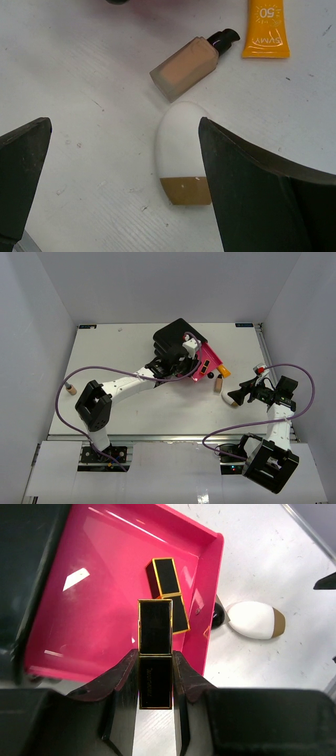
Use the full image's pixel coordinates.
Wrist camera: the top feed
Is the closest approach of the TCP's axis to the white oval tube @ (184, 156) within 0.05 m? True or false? false
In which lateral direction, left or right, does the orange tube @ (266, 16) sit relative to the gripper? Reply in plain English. For alignment with the orange tube @ (266, 16), the direction of travel is right.
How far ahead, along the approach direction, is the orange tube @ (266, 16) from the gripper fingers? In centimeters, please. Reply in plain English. Projected onto the approach axis, the distance from the fingertips to the orange tube @ (266, 16) comes to 15.9 cm.
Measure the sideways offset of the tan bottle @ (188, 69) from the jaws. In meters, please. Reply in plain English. The side-to-side move that centers the gripper on the tan bottle @ (188, 69) is 0.059 m to the right.
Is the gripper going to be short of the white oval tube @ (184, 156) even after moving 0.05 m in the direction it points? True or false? false
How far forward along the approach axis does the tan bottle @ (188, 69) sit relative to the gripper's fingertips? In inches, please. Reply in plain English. Along the gripper's pointing direction, the tan bottle @ (188, 69) lies ahead of the fingertips by 4.2 in.
